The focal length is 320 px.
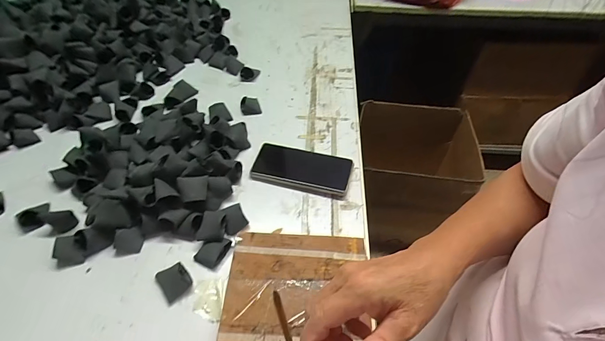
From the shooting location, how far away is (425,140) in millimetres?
1224

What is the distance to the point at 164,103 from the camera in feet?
2.090

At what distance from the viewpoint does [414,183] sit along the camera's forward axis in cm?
98.9

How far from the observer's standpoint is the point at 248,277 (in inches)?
16.22

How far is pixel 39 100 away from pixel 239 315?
1.825 ft

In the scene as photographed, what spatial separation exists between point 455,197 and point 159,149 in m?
0.889

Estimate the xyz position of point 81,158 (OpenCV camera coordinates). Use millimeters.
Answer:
(-338, -18, 488)

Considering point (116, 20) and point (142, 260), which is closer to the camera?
point (142, 260)

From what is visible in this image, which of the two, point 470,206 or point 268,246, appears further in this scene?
point 268,246

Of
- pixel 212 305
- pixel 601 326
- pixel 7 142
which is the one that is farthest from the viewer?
pixel 7 142

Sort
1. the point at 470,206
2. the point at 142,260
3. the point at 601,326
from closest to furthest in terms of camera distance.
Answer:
the point at 601,326
the point at 470,206
the point at 142,260

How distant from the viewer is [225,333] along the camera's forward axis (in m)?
0.370

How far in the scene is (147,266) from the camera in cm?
43.2

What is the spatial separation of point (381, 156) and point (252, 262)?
3.027 feet

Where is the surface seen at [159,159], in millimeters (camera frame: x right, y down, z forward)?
(-212, -16, 474)

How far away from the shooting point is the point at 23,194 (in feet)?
1.677

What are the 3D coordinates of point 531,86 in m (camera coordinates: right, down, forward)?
(0.845, -0.308, 1.175)

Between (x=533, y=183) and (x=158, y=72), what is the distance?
700mm

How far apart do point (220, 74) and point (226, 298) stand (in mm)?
503

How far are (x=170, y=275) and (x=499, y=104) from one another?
1.291m

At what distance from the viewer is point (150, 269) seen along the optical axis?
42.9cm

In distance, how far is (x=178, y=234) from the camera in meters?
0.462

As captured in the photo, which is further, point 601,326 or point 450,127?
point 450,127
